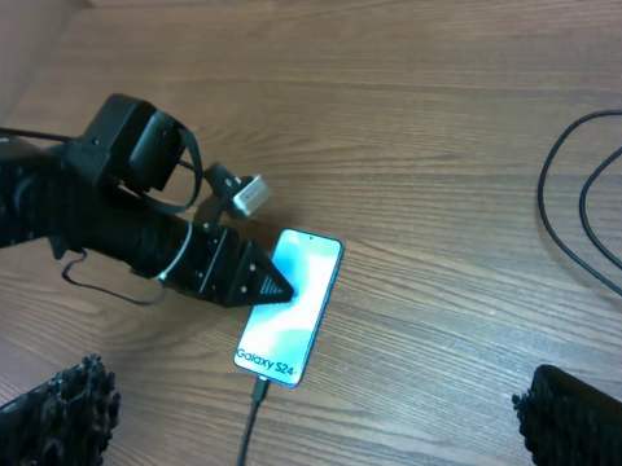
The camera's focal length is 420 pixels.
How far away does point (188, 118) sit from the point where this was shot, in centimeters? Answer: 64.0
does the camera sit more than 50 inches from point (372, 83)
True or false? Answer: False.
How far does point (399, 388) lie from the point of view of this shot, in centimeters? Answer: 38.5
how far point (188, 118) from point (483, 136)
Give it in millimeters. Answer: 423
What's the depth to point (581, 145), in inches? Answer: 16.3
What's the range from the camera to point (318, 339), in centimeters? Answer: 43.1
